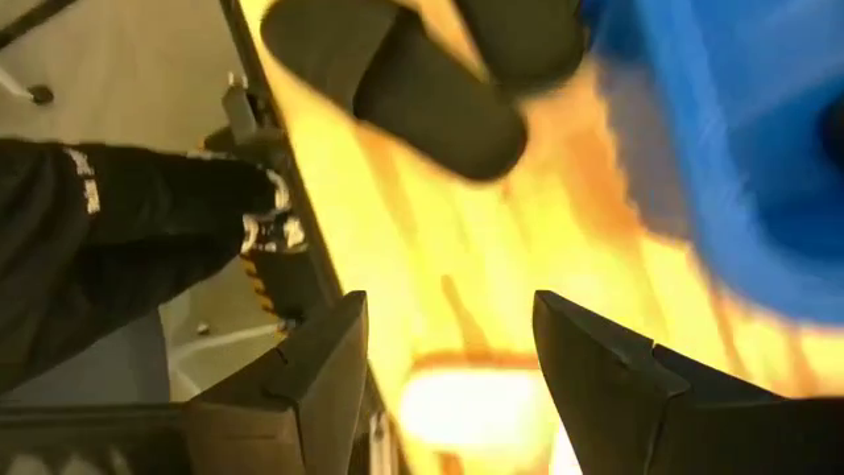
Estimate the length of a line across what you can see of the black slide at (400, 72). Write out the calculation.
Actual size ≈ 8.5 cm
Opposite edges: (370, 121), (425, 33)
Apparent size = √((425 - 370)² + (121 - 33)²) = 104 px
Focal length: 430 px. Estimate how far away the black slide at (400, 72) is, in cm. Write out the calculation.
Distance = focal length · actual size / apparent size = 430 · 8.5 / 104 = 35.1 cm
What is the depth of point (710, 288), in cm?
35.7
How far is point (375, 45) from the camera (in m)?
0.34
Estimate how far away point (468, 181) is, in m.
0.38
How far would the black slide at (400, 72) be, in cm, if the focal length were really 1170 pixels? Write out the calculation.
Distance = focal length · actual size / apparent size = 1170 · 8.5 / 104 = 95.6 cm
